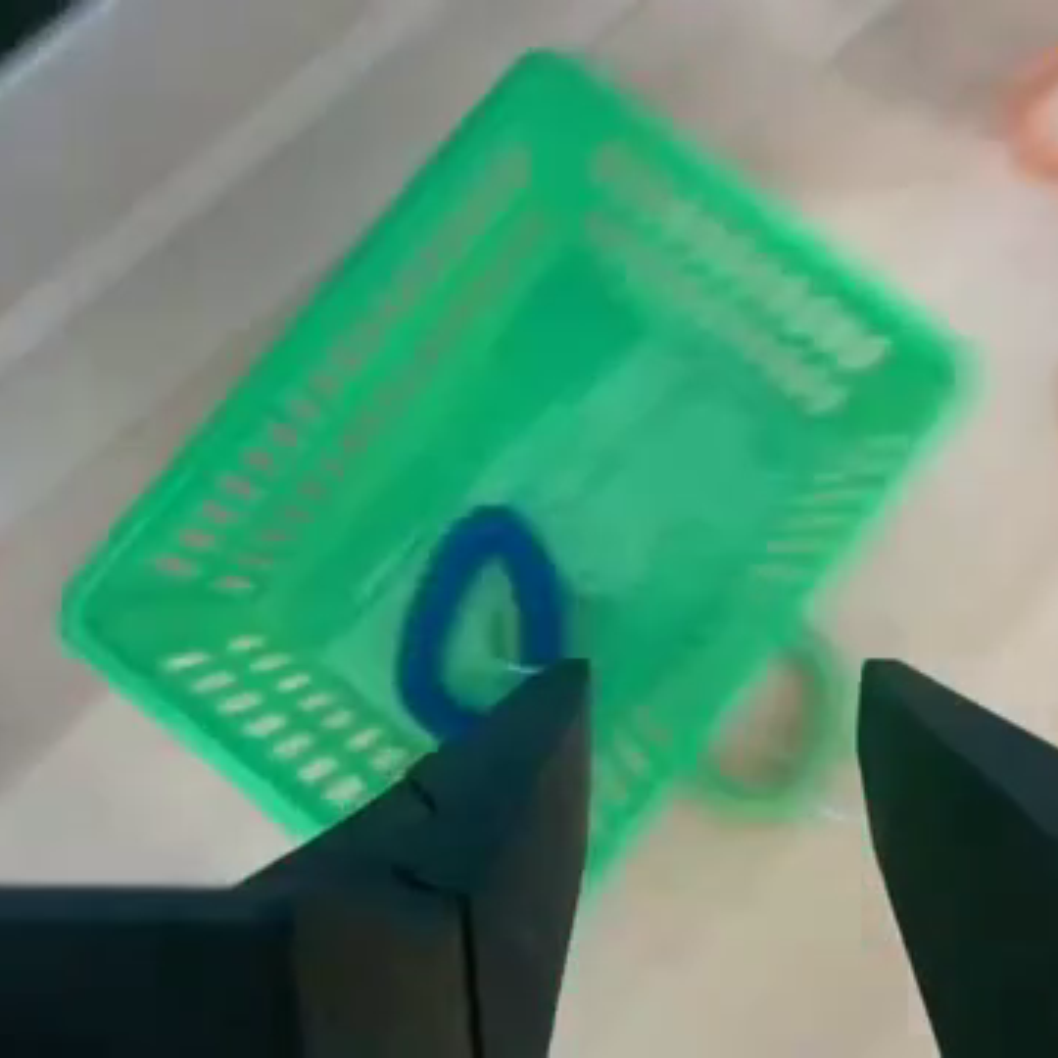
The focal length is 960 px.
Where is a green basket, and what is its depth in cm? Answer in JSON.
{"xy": [589, 351], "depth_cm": 24.5}
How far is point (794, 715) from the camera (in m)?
0.239
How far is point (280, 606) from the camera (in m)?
0.233
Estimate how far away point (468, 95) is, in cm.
25.6
